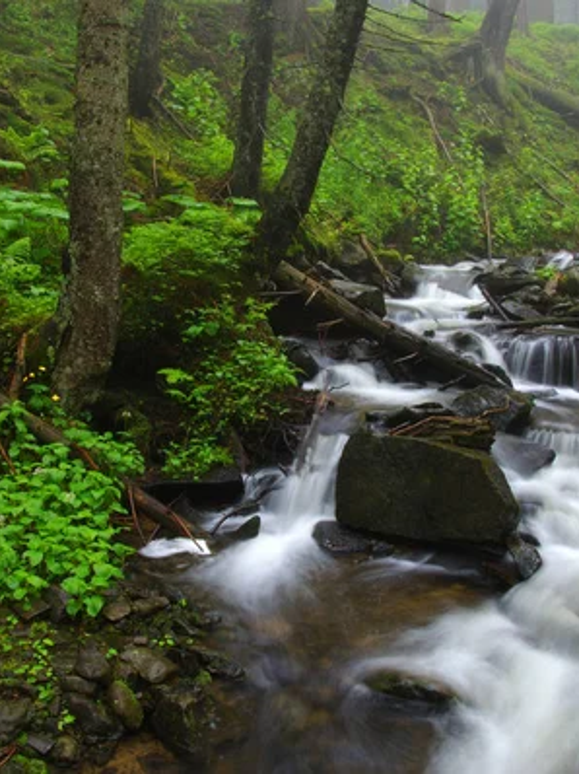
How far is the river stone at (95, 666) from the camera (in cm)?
374.6
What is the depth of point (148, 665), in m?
3.961
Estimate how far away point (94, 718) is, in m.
3.535
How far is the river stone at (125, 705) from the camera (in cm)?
366.8
